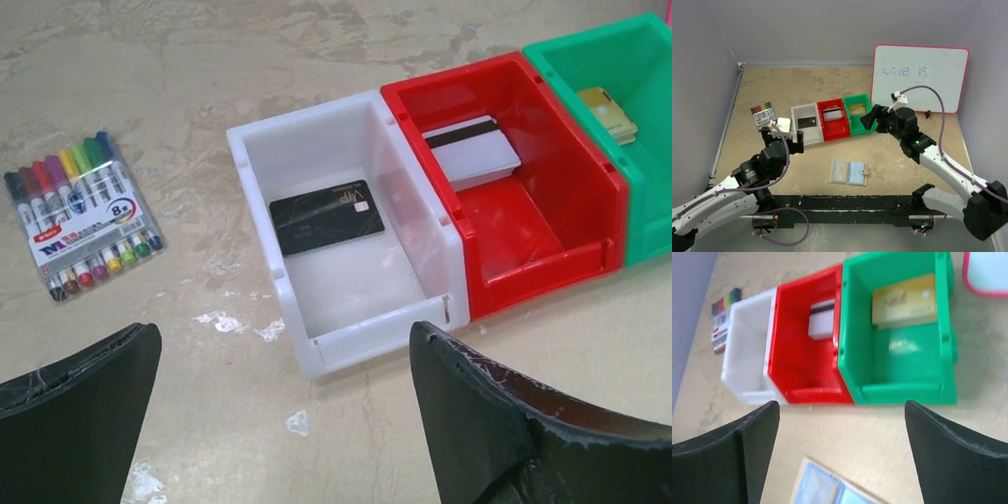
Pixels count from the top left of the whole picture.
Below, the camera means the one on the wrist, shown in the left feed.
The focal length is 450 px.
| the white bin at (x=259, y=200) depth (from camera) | 0.298 metres |
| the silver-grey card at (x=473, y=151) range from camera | 0.391 metres |
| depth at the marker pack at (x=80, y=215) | 0.367 metres |
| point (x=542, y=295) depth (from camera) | 0.326 metres |
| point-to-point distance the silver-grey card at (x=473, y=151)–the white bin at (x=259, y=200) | 0.198 metres |
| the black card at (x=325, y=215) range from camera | 0.379 metres |
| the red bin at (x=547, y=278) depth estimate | 0.320 metres |
